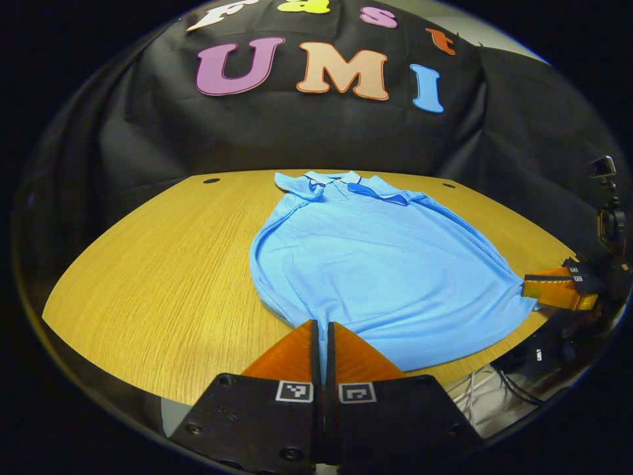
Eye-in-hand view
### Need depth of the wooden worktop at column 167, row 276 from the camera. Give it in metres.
Depth: 0.196 m.

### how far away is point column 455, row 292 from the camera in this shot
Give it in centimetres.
It's about 18.4 cm away.

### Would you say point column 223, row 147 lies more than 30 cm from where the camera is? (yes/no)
yes

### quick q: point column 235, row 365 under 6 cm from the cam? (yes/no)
no

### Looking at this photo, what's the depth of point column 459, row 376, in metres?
Close to 0.102 m.

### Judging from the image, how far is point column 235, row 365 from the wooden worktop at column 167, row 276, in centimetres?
Approximately 14.5 cm.

